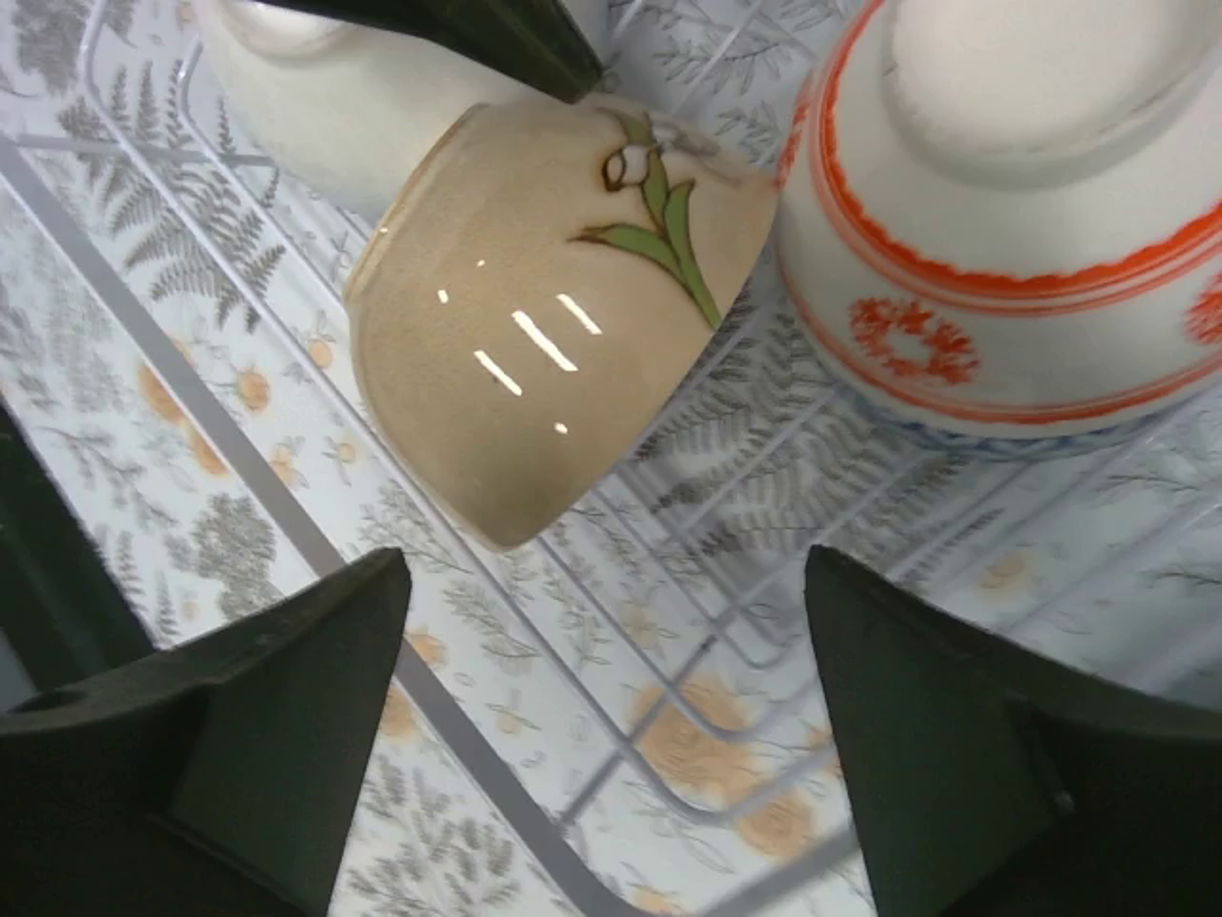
For the beige bowl, the width is 6.9 centimetres.
Measured from the camera, the beige bowl is 14.1 centimetres away.
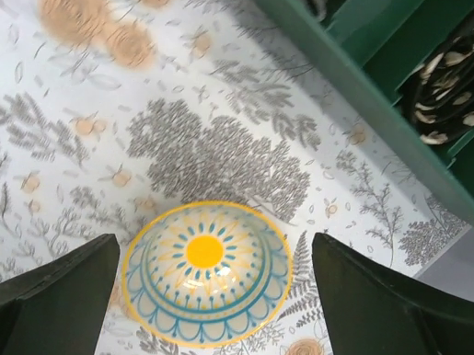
For the yellow-and-blue patterned bowl, the width is 12.2 centimetres.
Measured from the camera, the yellow-and-blue patterned bowl is 31.0 centimetres away.
